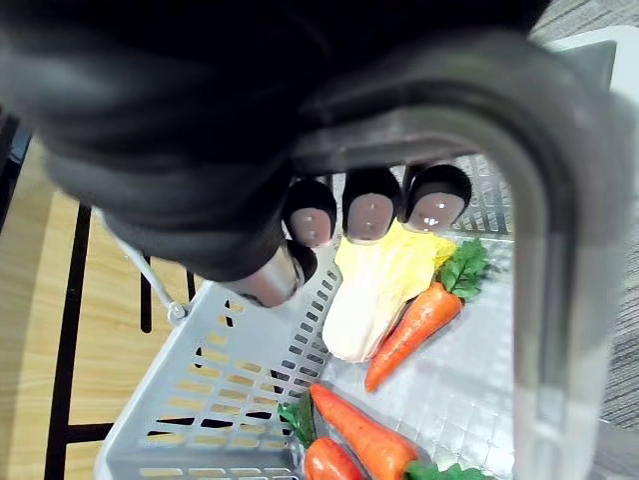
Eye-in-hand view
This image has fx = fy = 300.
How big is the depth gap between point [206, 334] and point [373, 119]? 7 inches
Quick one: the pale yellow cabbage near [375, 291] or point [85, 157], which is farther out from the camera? the pale yellow cabbage near [375, 291]
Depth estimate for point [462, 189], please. 4 inches
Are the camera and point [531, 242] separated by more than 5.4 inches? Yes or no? no
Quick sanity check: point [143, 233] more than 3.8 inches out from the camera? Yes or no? no
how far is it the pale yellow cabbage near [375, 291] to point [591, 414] 9 inches
